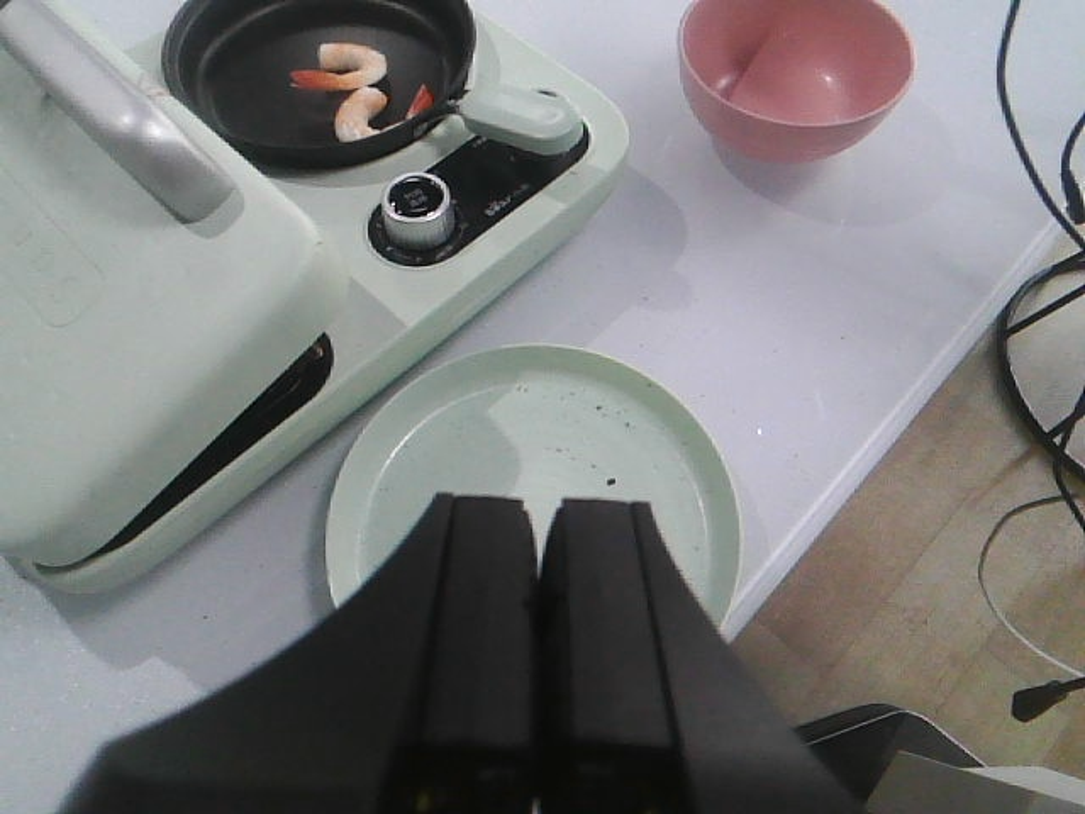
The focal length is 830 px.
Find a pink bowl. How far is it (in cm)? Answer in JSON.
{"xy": [789, 80], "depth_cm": 52.2}
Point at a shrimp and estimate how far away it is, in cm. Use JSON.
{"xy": [367, 100], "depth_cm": 45.1}
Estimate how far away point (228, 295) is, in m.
0.30
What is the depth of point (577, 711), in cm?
7.2
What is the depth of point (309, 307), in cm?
31.7
